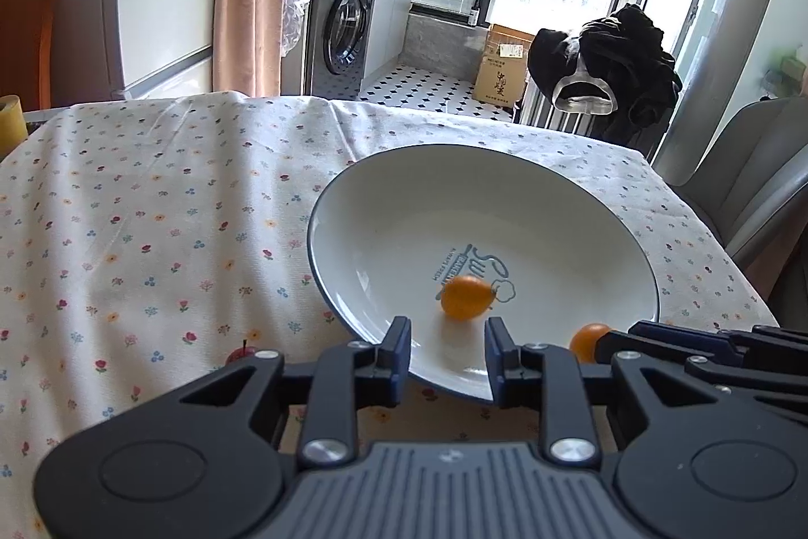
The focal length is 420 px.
Is a finger opening of 0.6 inches too small for the small orange fruit @ (x=466, y=297)?
=> Yes.
Measured from the camera's view, what's the offset of the white plate @ (x=568, y=211) from the small orange fruit @ (x=466, y=297) in left/right, up/down and forward/back?
=> 3.0 inches to the right, 1.9 inches up and 3.0 inches forward.
